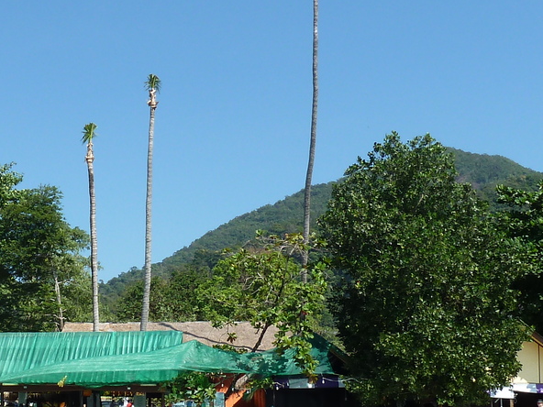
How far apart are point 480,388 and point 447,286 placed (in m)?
2.84

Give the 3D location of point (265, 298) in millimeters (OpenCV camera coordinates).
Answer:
(-200, 2792, 26959)

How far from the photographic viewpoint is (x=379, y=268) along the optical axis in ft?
85.4

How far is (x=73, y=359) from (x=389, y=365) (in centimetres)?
928

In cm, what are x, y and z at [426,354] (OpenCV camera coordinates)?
(398, 396, 2448)

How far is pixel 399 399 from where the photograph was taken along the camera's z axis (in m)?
25.9

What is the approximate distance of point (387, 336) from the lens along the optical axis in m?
24.8

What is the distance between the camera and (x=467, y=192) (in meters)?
29.3

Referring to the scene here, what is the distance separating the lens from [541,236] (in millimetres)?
31806

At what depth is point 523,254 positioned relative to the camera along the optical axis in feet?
97.6

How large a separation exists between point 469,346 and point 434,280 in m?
1.94

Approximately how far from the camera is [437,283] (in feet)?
82.9

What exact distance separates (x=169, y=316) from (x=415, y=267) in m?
36.1

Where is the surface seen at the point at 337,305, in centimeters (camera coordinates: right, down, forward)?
(198, 315, 2847)

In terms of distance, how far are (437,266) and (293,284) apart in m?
4.04

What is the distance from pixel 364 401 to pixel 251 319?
13.0 feet

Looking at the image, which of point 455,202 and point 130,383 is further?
point 455,202

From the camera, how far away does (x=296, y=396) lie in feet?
99.1

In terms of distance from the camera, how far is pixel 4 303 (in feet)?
136
